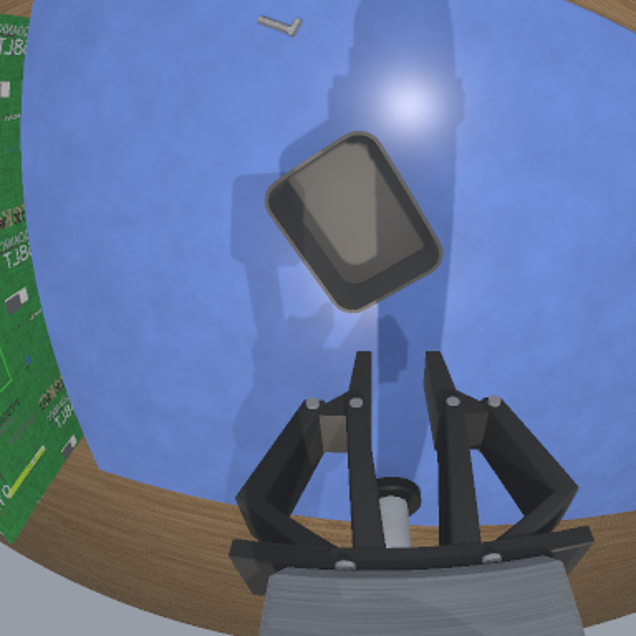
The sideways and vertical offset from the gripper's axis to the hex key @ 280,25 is nine centimetres to the left and twenty centimetres up.
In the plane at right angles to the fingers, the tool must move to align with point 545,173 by fifteen centimetres to the right and seven centimetres up.
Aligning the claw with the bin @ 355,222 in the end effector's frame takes three centimetres to the left and two centimetres up.
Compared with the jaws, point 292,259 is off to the left.
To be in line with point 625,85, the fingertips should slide twenty-four centimetres to the right.
